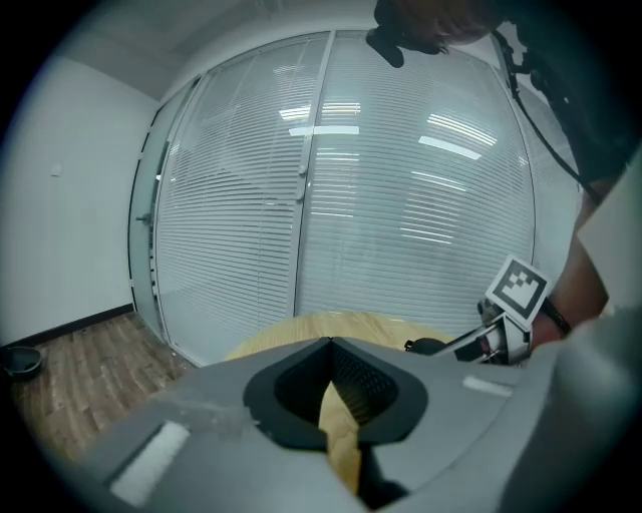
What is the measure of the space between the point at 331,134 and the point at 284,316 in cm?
70.1

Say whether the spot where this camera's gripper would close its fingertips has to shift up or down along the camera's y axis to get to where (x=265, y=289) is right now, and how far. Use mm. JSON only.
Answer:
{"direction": "down", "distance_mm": 66}

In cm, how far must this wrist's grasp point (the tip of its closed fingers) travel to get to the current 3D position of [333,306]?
44.0

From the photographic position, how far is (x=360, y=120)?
42.9 centimetres

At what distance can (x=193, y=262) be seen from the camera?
0.639m

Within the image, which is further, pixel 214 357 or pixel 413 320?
pixel 214 357

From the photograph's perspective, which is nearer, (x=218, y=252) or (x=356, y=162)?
(x=356, y=162)

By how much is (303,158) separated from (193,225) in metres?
0.632

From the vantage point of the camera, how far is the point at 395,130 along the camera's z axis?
0.411m

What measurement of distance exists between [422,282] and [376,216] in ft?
0.887

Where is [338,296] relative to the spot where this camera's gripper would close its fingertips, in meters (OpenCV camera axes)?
(0.046, 0.079, 0.414)

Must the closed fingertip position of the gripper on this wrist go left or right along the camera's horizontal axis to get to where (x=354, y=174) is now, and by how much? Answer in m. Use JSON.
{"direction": "right", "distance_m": 0.097}

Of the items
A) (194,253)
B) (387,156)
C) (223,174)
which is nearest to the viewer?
(387,156)

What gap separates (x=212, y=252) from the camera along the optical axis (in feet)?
1.980

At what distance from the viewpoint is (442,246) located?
430 mm

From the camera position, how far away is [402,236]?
1.497ft

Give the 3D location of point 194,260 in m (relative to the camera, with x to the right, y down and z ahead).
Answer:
(-0.659, 0.007, 0.636)

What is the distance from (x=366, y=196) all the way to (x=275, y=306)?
517 millimetres

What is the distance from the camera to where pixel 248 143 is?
51.8 centimetres

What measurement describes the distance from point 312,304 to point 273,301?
15.4 cm

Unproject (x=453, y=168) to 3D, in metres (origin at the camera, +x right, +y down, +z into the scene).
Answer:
(0.459, -0.317, 0.386)

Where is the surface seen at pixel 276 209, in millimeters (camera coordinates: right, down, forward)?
(-170, -178, 522)

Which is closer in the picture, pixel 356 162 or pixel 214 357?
pixel 356 162

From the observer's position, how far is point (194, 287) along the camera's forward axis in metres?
0.656

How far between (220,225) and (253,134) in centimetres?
42.5

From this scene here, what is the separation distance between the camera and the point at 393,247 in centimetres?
46.6

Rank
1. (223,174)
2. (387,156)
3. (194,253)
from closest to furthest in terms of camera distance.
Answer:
1. (387,156)
2. (223,174)
3. (194,253)
